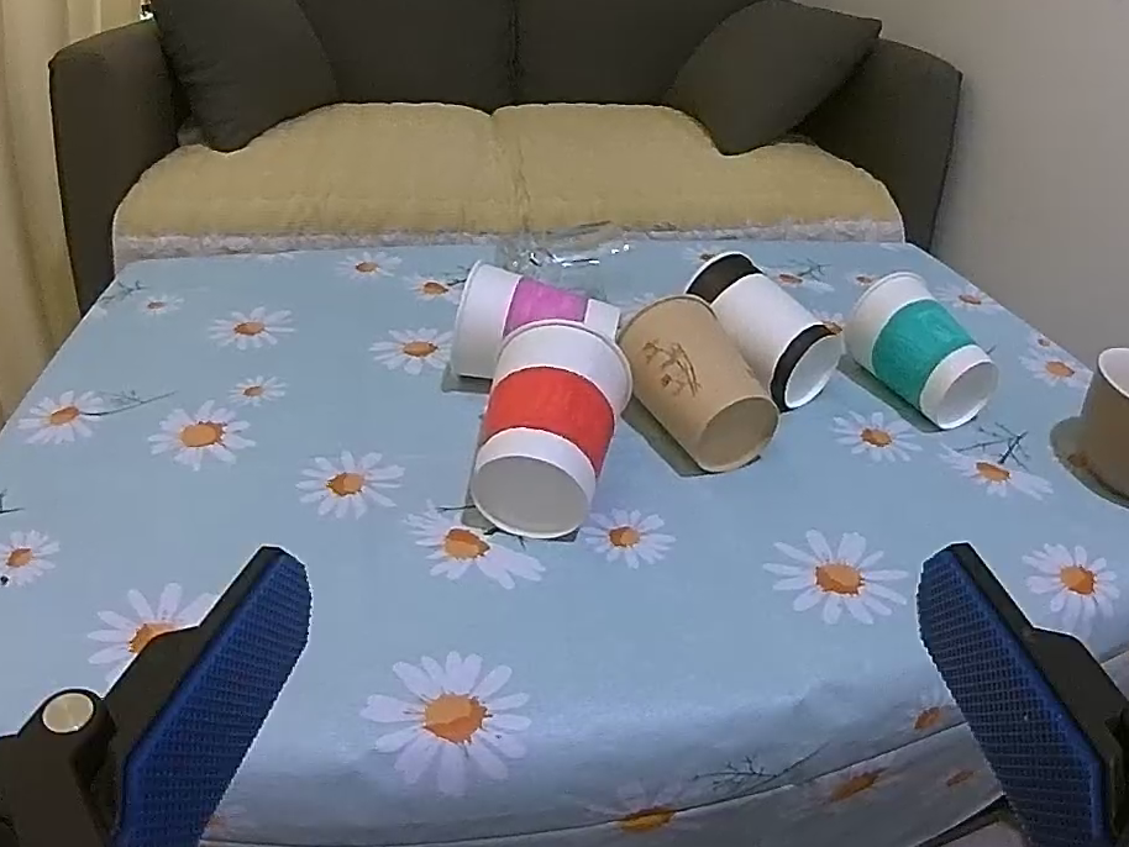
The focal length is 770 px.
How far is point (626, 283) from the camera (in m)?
0.62
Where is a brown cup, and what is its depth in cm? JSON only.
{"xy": [687, 366], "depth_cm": 40.1}
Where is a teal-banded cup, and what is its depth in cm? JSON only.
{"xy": [907, 337], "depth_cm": 45.8}
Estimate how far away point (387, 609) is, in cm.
29.7
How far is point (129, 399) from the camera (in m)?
0.41
